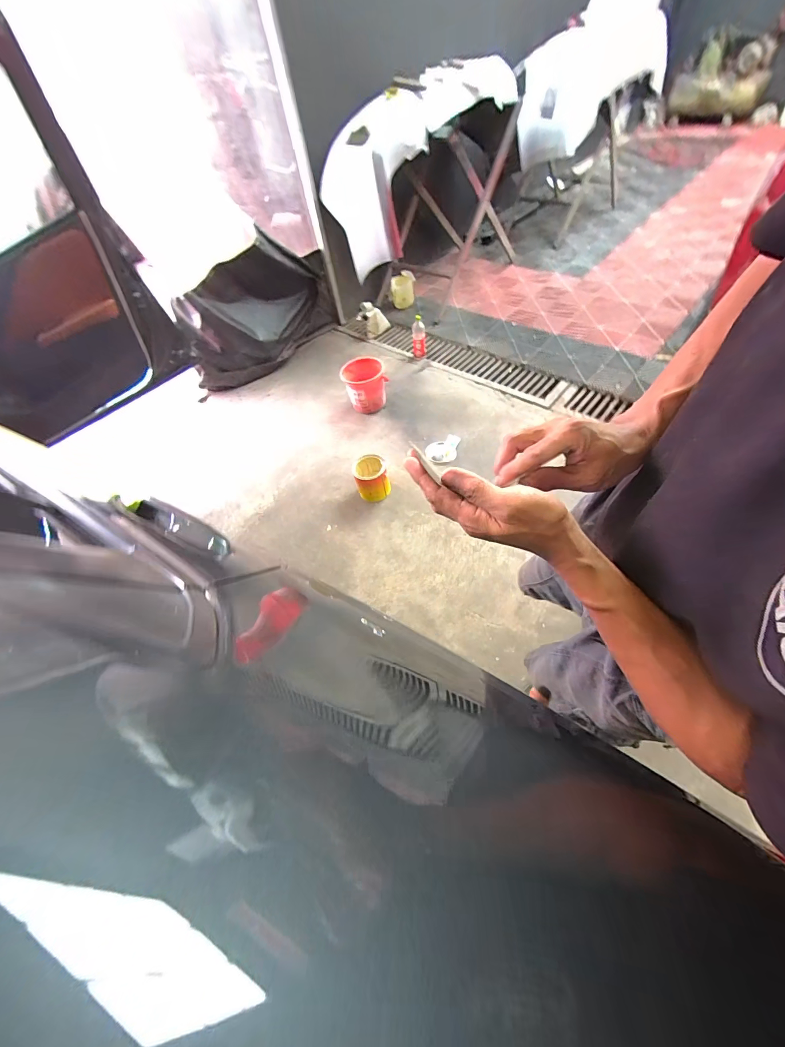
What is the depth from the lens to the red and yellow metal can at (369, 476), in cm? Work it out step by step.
Opposite edges: (365, 455), (378, 502)
Actual size across the view ≈ 22.7 cm
Apparent size = √((378 - 365)² + (502 - 455)²) = 49 px
Focal length ≈ 360 px
Distance = focal length × actual size / apparent size = 360 × 22.7 / 49 = 166.8 cm
